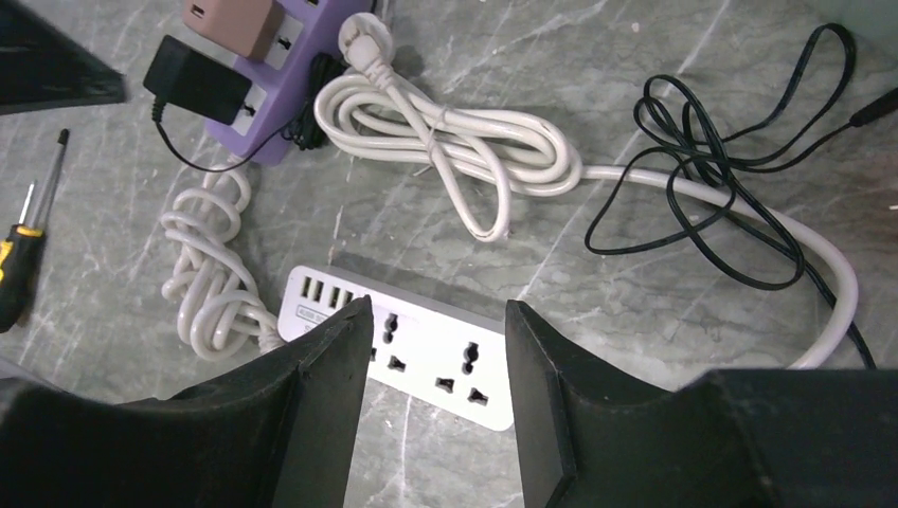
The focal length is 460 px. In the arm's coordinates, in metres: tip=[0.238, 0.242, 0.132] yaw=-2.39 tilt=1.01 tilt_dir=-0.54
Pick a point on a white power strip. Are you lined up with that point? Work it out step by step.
White power strip: at (437, 348)
Where the gripper would land if lowered straight down: (533, 300)
Offset right in the picture ≈ -0.044 m
Offset up in the picture ≈ -0.025 m
Picture right, in the arm's axes = (cos(yaw), sin(yaw)) = (cos(-2.39), sin(-2.39)) = (-0.731, -0.683)
Picture up, in the arm's axes = (-sin(yaw), cos(yaw)) = (0.683, -0.731)
Move = offset right × picture right + offset up × picture up = -0.044 × (-0.731, -0.683) + (-0.025) × (0.683, -0.731) = (0.015, 0.048) m
Goal = tip + move = (0.238, 0.242) + (0.015, 0.048) = (0.253, 0.290) m
Distance to move = √(0.015² + 0.048²) = 0.050 m
Lined up (within 0.02 m)? 0.050 ≥ 0.02, so no
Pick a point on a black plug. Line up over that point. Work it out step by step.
Black plug: at (192, 84)
Where the gripper would land if lowered straight down: (533, 300)
Offset right in the picture ≈ -0.192 m
Offset up in the picture ≈ 0.131 m
Picture right, in the arm's axes = (cos(yaw), sin(yaw)) = (cos(-2.39), sin(-2.39)) = (-0.731, -0.683)
Picture up, in the arm's axes = (-sin(yaw), cos(yaw)) = (0.683, -0.731)
Move = offset right × picture right + offset up × picture up = -0.192 × (-0.731, -0.683) + 0.131 × (0.683, -0.731) = (0.230, 0.035) m
Goal = tip + move = (0.238, 0.242) + (0.230, 0.035) = (0.468, 0.277) m
Distance to move = √(0.230² + 0.035²) = 0.233 m
Already lined up (within 0.02 m)? 0.233 ≥ 0.02, so no
